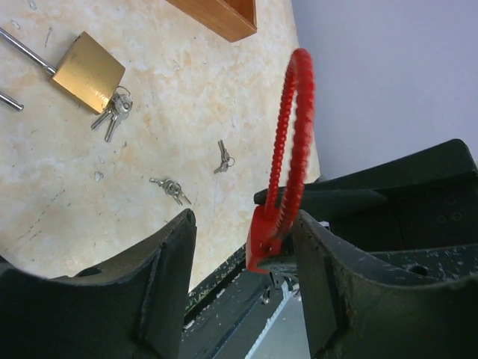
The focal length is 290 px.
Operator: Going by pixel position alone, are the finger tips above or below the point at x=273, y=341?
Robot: above
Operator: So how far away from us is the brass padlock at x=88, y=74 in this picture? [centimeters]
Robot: 24.5 centimetres
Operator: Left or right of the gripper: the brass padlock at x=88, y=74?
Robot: left
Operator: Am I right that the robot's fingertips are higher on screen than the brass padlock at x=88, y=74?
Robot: no
